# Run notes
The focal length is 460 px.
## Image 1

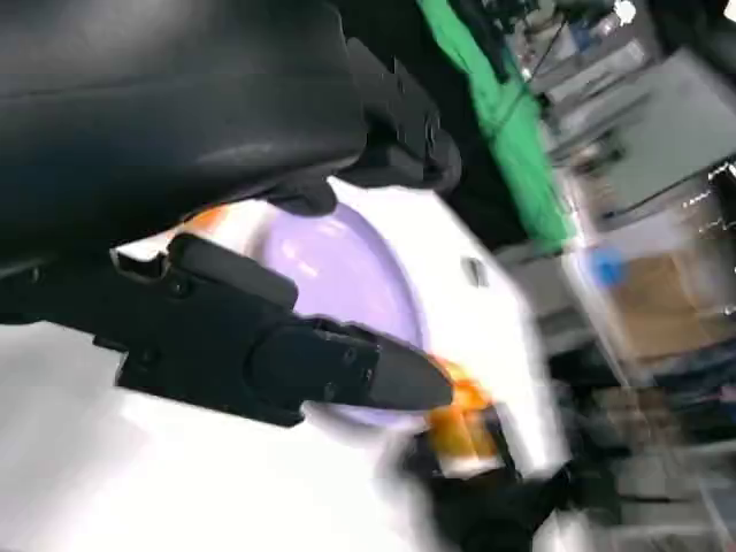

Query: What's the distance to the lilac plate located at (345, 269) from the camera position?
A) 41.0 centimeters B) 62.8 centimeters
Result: A)
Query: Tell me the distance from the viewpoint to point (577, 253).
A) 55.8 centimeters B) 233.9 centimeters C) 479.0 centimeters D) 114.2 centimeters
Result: D)
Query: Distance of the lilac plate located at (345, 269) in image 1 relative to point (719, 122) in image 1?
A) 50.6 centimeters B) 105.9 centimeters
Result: B)
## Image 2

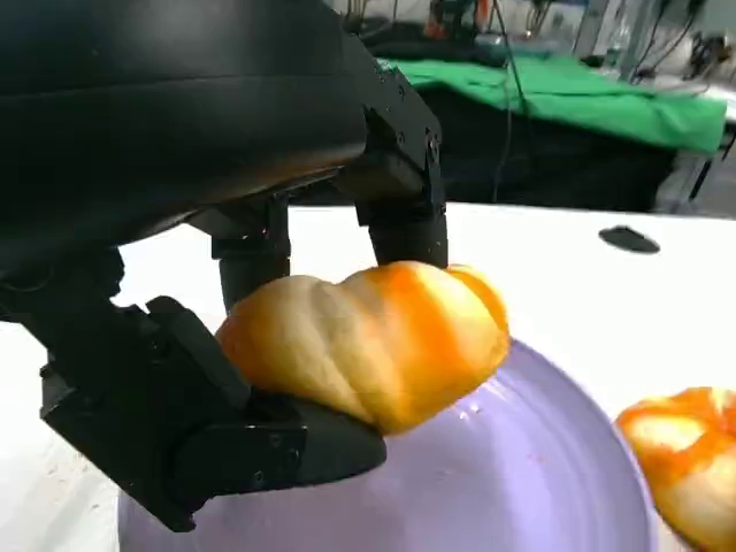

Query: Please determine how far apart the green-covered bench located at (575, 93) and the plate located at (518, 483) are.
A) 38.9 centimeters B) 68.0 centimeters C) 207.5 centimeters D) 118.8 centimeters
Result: B)
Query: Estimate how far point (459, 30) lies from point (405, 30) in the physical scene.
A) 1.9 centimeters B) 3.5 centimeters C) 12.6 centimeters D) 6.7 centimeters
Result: C)
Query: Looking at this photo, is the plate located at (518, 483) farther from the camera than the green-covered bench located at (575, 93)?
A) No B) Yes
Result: A)
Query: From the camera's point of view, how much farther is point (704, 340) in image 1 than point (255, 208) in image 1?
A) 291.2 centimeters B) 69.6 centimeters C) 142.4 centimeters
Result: B)
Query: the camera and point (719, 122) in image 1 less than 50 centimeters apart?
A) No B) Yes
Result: A)
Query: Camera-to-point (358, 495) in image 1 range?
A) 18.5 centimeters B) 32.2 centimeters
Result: B)
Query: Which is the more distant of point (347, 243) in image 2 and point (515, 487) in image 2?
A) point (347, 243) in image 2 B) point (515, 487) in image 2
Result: A)
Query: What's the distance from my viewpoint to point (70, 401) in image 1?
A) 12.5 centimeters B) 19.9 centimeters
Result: B)
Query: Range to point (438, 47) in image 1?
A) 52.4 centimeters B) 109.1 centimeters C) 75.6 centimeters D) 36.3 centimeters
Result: C)
